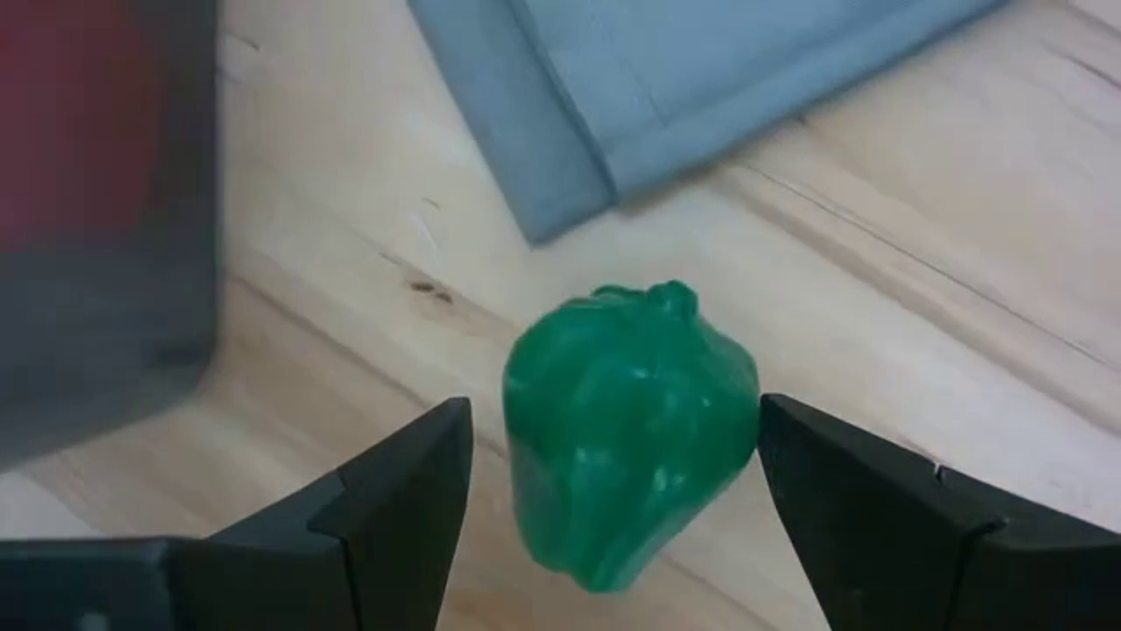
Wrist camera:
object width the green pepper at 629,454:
2.0 inches
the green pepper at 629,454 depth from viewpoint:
3.5 inches
